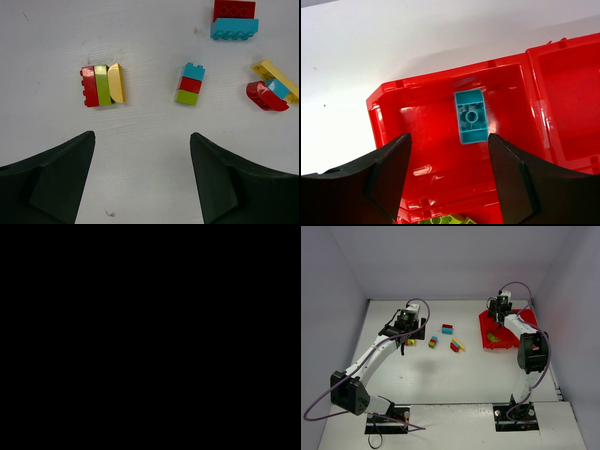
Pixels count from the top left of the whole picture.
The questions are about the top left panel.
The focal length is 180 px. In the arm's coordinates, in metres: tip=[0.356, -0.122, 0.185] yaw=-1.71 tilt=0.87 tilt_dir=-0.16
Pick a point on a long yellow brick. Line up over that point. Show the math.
Long yellow brick: at (264, 70)
Where the gripper would land: (143, 123)
Error right in the image: about 0.195 m
Error up in the image: about 0.087 m
Image right, in the arm's axes = (cos(yaw), sin(yaw)) = (cos(-1.71), sin(-1.71)) = (-0.139, -0.990)
Image up, in the arm's axes = (-sin(yaw), cos(yaw)) = (0.990, -0.139)
Move = error right * image right + error up * image up = 0.195 * (-0.139, -0.990) + 0.087 * (0.990, -0.139) = (0.059, -0.205) m
Target = tip + move = (0.356, -0.122) + (0.059, -0.205) = (0.415, -0.327) m
Length of the move = sqrt(0.059^2 + (-0.205)^2) = 0.213 m
Lined up to begin with (within 0.02 m)? 0.213 >= 0.02, so no
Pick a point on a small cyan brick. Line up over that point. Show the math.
Small cyan brick: at (279, 87)
Where the gripper would land: (143, 123)
Error right in the image: about 0.211 m
Error up in the image: about 0.058 m
Image right, in the arm's axes = (cos(yaw), sin(yaw)) = (cos(-1.71), sin(-1.71)) = (-0.139, -0.990)
Image up, in the arm's axes = (-sin(yaw), cos(yaw)) = (0.990, -0.139)
Move = error right * image right + error up * image up = 0.211 * (-0.139, -0.990) + 0.058 * (0.990, -0.139) = (0.028, -0.217) m
Target = tip + move = (0.356, -0.122) + (0.028, -0.217) = (0.384, -0.339) m
Length of the move = sqrt(0.028^2 + (-0.217)^2) = 0.219 m
Lined up to begin with (within 0.02 m)? 0.219 >= 0.02, so no
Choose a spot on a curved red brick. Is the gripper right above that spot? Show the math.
Curved red brick: at (261, 95)
Where the gripper would land: (143, 123)
Error right in the image: about 0.185 m
Error up in the image: about 0.045 m
Image right, in the arm's axes = (cos(yaw), sin(yaw)) = (cos(-1.71), sin(-1.71)) = (-0.139, -0.990)
Image up, in the arm's axes = (-sin(yaw), cos(yaw)) = (0.990, -0.139)
Move = error right * image right + error up * image up = 0.185 * (-0.139, -0.990) + 0.045 * (0.990, -0.139) = (0.019, -0.189) m
Target = tip + move = (0.356, -0.122) + (0.019, -0.189) = (0.375, -0.311) m
Length of the move = sqrt(0.019^2 + (-0.189)^2) = 0.190 m
Lined up (within 0.02 m)? 0.190 >= 0.02, so no
